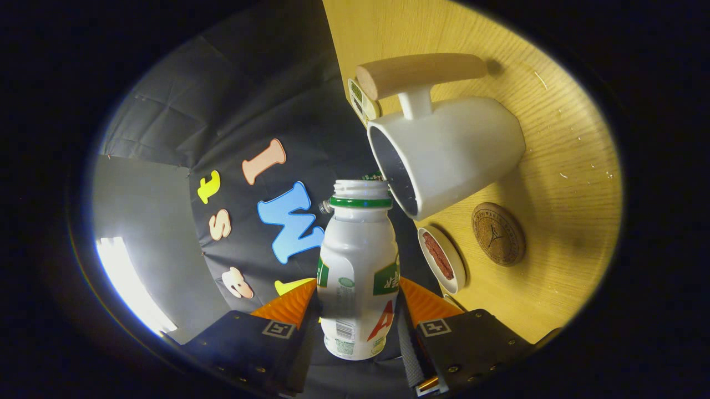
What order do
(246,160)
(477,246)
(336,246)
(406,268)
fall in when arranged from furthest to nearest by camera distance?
(246,160) > (406,268) > (477,246) > (336,246)

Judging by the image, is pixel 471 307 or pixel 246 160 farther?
pixel 246 160

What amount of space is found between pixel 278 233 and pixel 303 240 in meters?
0.134

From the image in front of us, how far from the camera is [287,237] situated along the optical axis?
0.771 metres

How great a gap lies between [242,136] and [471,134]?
3.730 ft

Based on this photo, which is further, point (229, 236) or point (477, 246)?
point (229, 236)

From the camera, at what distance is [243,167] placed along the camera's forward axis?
82.6cm

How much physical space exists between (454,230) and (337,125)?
742mm

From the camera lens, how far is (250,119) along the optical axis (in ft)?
2.623

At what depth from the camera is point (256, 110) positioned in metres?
0.771

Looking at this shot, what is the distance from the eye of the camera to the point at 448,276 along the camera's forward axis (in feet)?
1.283

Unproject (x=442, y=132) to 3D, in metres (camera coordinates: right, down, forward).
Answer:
(0.052, -0.054, 0.099)

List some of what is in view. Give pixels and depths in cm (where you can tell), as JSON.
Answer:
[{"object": "white plastic bottle", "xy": [357, 265], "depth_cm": 9.6}, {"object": "wooden handle", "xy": [421, 71]}, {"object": "small white dish", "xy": [442, 259]}, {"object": "wooden table", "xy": [560, 183]}, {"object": "white cup", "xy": [450, 153], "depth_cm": 10.0}, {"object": "round cork coaster", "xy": [497, 234], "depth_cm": 18.2}]

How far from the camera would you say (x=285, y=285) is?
2.471ft

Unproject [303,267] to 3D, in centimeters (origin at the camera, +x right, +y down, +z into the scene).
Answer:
(-26.0, 31.6, 75.1)

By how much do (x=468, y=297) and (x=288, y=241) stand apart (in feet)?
2.446

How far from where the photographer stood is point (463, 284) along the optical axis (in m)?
0.315

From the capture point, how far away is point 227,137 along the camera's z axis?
0.826m
